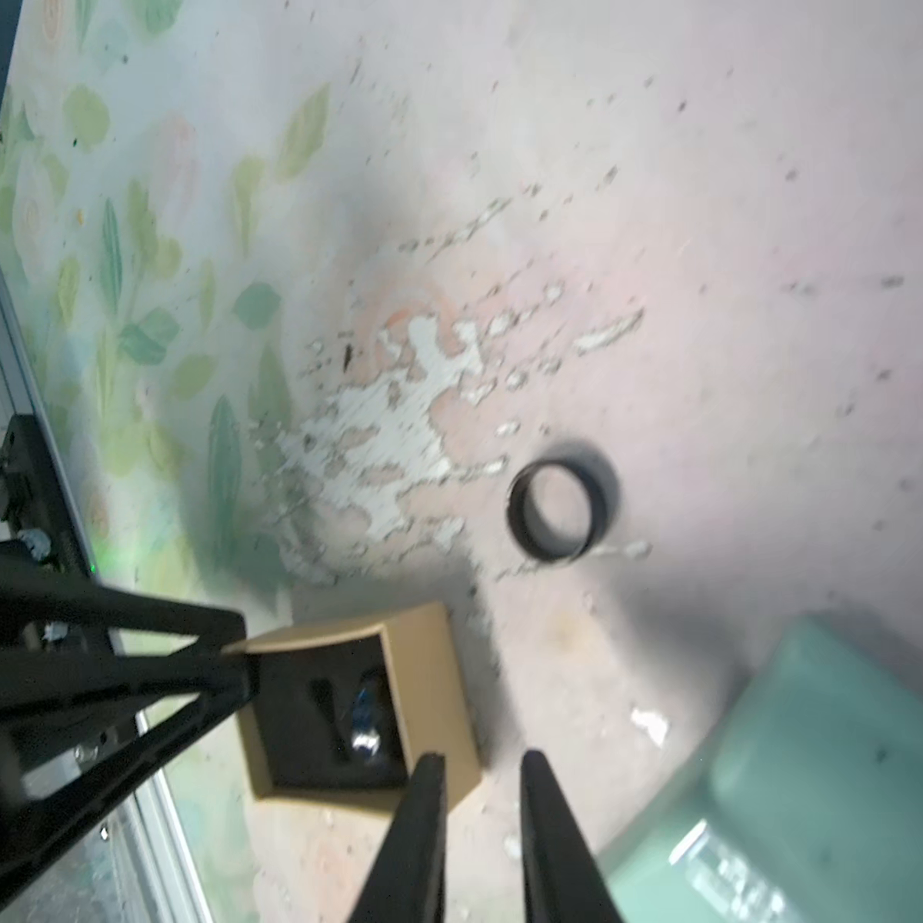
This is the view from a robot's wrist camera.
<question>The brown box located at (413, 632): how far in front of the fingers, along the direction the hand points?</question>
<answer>4.1 centimetres</answer>
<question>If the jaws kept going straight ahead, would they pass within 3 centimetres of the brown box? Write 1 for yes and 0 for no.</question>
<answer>1</answer>
